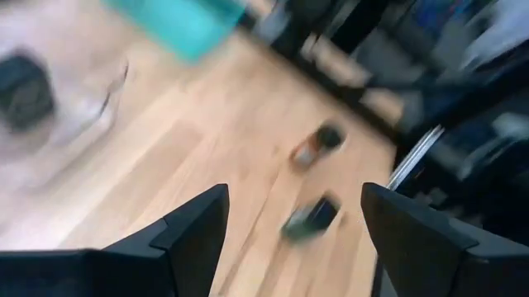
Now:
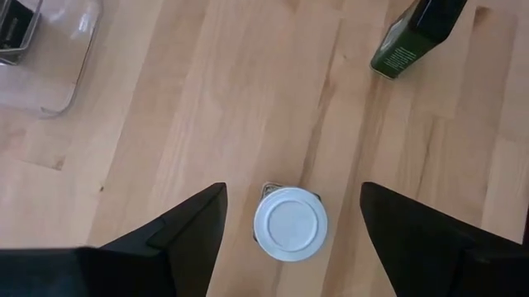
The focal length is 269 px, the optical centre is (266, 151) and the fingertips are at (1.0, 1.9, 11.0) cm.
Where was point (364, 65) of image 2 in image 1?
[275, 230]
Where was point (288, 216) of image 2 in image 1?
out of view
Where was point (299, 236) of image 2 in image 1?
out of view
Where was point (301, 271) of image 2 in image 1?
out of view
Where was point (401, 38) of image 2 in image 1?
[303, 221]
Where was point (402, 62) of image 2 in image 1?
[301, 233]
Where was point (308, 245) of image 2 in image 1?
out of view
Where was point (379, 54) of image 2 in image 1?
[288, 225]
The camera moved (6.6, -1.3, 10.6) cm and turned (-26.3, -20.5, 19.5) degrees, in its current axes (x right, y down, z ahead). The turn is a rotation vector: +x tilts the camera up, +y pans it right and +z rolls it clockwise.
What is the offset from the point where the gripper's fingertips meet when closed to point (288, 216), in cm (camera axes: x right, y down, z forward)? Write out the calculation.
Same point in image 1: out of view, so can't triangulate
Estimated depth ≈ 16.0 cm
Right of the camera = (x − centre x) × depth / focal length = (288 − 266) × 16.0 / 269 = 1.3 cm
Down from the camera = (y − centre y) × depth / focal length = (216 − 151) × 16.0 / 269 = 3.9 cm
From the fingertips = (right, down, depth) − fingertips = (1.3, 3.9, 16.0) − (1.0, 1.9, 11.0) = (0.3, 2.0, 5.0) cm
If I closed now, would that point be between the fingertips? no
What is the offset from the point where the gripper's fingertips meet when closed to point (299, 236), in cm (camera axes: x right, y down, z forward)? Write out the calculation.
Same point in image 1: out of view, so can't triangulate
Estimated depth ≈ 15.9 cm
Right of the camera = (x − centre x) × depth / focal length = (299 − 266) × 15.9 / 269 = 2.0 cm
Down from the camera = (y − centre y) × depth / focal length = (236 − 151) × 15.9 / 269 = 5.0 cm
From the fingertips = (right, down, depth) − fingertips = (2.0, 5.0, 15.9) − (1.0, 1.9, 11.0) = (1.0, 3.1, 4.9) cm
If I closed now, would that point be between the fingertips? no
